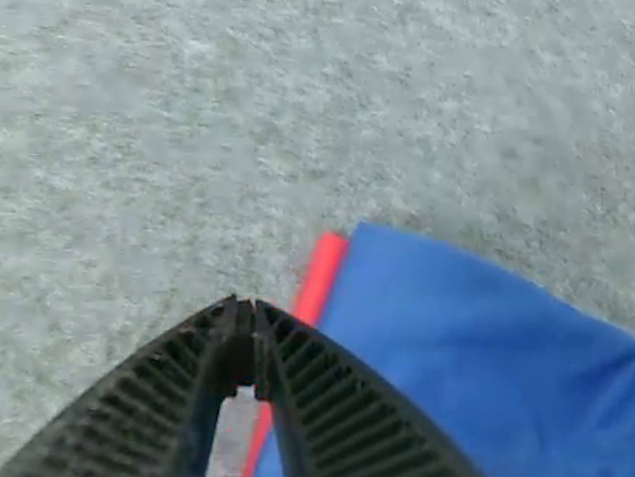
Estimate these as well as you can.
**Question:** What's the z-distance of point (21, 349) from the camera, in cm? Round it. Answer in JSON.
**Answer:** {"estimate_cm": 29}

**Question:** Quick one: point (380, 401) or point (65, 391), which is farther out from the camera? Answer in JSON.
**Answer:** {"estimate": "point (65, 391)"}

**Question:** Which one is less deep in the scene, point (512, 349) or point (511, 129)? Answer in JSON.
**Answer:** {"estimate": "point (512, 349)"}

**Question:** i need the depth for point (587, 112)
Answer in cm. Round it. Answer in JSON.
**Answer:** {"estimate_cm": 35}

**Question:** Quick sanity check: point (91, 196) more than 40 cm out from the camera? Answer in JSON.
**Answer:** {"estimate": false}

